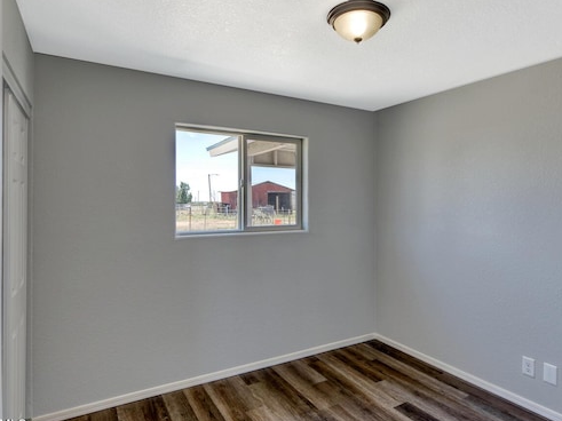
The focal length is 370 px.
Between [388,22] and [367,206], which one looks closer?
[388,22]

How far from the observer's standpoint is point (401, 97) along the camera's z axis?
3.22 m

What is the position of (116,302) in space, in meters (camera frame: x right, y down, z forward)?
(-1.13, 0.64, 2.64)

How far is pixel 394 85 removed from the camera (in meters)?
2.86

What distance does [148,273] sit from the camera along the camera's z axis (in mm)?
2732

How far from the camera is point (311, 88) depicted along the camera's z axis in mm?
3007

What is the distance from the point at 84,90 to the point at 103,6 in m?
0.85

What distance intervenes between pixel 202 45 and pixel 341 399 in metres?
2.58

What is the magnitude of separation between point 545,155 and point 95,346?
3.28 metres

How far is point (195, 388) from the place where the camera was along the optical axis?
9.44 feet

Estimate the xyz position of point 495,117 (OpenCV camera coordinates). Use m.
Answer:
(1.61, -0.70, 2.61)

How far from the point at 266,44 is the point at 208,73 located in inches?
27.0

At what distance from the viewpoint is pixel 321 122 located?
3428 millimetres

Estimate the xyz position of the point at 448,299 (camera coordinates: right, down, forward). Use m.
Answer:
(1.41, 0.75, 2.99)

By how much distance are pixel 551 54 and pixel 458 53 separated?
1.92 feet

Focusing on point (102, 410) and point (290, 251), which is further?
point (290, 251)

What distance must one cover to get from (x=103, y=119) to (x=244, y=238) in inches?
52.8

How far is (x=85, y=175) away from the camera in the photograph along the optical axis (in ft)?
8.34

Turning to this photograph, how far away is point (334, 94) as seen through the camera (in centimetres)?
315

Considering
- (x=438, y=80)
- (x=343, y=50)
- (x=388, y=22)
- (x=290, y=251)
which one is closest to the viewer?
(x=388, y=22)

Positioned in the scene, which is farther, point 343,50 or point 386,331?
point 386,331

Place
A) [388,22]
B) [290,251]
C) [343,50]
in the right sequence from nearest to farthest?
1. [388,22]
2. [343,50]
3. [290,251]

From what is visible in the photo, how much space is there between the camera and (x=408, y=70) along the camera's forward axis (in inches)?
99.7
